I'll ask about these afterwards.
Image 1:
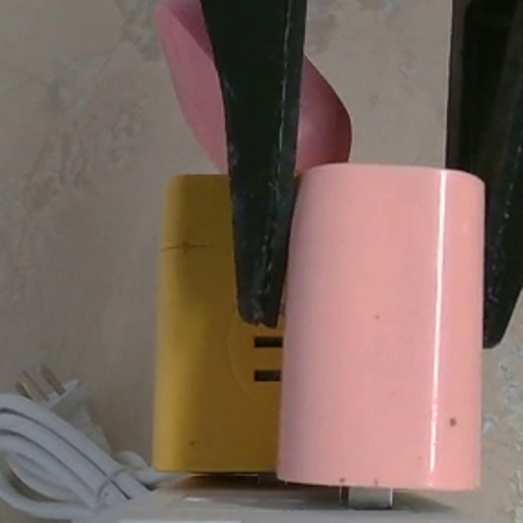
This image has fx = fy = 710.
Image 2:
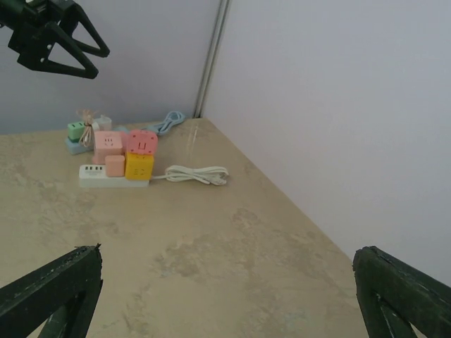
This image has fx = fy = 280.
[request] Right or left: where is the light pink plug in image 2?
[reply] left
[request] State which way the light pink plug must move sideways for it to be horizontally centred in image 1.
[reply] left
